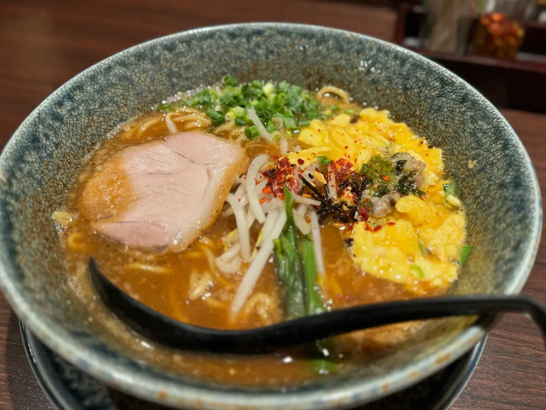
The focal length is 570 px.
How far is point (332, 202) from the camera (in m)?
0.223
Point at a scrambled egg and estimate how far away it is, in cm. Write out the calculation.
Pixel: (412, 218)
Edges: (341, 115), (447, 287)
Size in the image = √((447 − 341)² + (287 − 115)²) = 202 px
Real size ≈ 7.7 cm
Depth = focal length × real size ÷ size in the image = 570 × 7.7 ÷ 202 = 21.7 cm
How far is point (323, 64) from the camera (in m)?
0.284
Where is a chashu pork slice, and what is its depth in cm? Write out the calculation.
Pixel: (163, 189)
Edges: (84, 217), (246, 158)
Size in the image = √((246 − 84)² + (217 − 158)²) = 172 px
Real size ≈ 6.9 cm
Depth = focal length × real size ÷ size in the image = 570 × 6.9 ÷ 172 = 22.9 cm
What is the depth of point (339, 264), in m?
0.211
